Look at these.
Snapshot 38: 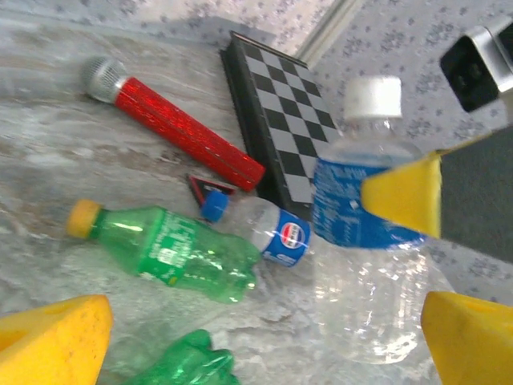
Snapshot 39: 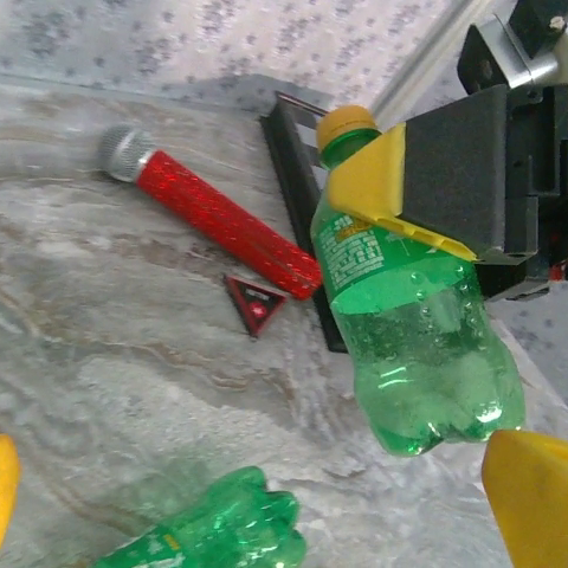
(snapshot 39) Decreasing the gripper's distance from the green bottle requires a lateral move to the right.
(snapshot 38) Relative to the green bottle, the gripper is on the right.
